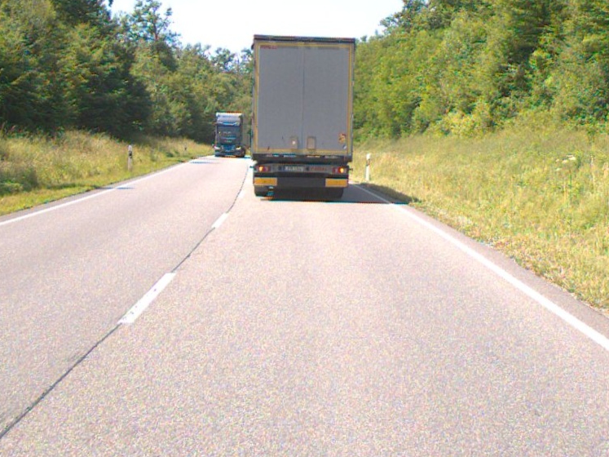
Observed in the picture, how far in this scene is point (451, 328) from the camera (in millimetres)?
11012

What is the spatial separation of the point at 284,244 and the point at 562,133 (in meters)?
28.2

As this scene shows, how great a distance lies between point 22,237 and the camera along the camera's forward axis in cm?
2086

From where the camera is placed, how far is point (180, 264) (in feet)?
54.0

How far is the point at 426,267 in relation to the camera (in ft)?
53.7

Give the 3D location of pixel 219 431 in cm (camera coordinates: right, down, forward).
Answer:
(-44, 102, 710)

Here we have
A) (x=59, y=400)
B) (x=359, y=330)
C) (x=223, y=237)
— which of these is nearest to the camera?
(x=59, y=400)

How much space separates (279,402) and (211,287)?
20.2ft

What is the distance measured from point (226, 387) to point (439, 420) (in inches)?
62.4

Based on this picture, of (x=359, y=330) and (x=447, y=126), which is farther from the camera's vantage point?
(x=447, y=126)

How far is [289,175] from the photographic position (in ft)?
110

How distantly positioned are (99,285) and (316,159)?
18560 mm

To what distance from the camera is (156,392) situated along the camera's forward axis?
8154mm

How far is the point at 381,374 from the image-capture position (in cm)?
880

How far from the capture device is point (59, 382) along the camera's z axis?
856 cm

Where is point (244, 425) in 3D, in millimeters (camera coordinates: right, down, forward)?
(-322, 1019, 7288)

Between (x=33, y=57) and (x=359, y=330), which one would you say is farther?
(x=33, y=57)

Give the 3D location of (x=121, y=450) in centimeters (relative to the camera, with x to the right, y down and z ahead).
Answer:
(-90, 105, 667)

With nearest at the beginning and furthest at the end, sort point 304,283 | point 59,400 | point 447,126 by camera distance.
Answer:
point 59,400 → point 304,283 → point 447,126

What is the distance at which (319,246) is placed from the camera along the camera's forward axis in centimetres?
1933

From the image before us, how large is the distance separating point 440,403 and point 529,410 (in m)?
0.56

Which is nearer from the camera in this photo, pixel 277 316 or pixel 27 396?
pixel 27 396

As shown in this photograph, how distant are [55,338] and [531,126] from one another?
4785cm
